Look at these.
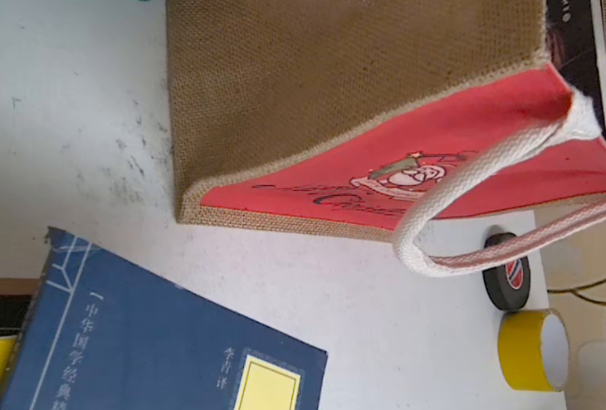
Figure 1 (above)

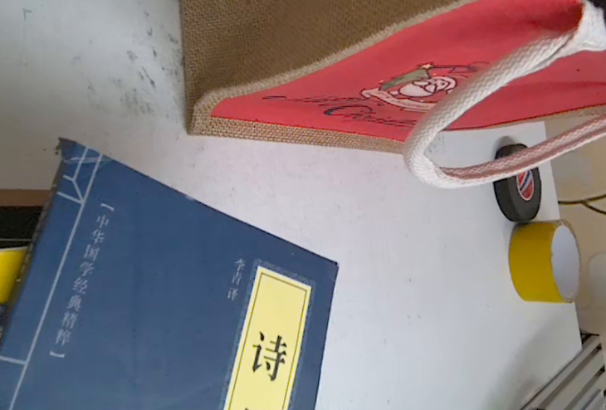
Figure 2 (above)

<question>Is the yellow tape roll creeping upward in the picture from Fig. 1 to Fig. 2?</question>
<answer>Yes.</answer>
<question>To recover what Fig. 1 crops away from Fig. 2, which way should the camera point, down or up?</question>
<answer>Down.</answer>
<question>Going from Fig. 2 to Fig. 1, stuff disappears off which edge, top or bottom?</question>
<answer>Bottom.</answer>
